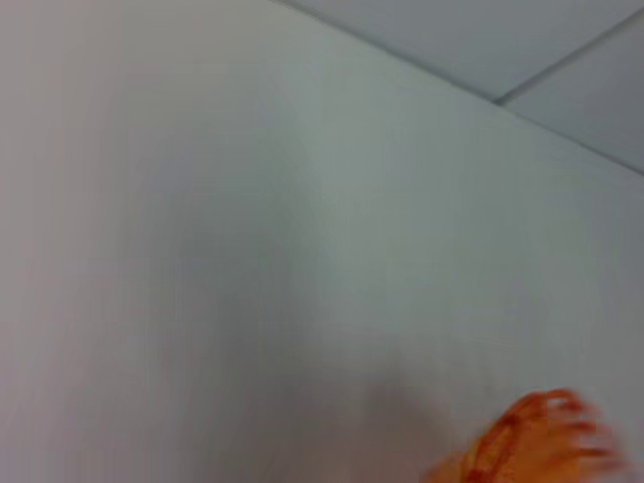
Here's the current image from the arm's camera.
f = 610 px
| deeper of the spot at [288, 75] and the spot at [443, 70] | spot at [443, 70] |
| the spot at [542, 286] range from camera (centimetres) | 44.2 |
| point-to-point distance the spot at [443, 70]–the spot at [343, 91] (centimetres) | 11.3 |
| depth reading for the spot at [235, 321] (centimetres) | 25.7 |
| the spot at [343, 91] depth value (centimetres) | 37.2 |
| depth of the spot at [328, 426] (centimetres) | 26.8 |
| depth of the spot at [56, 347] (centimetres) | 20.6 |
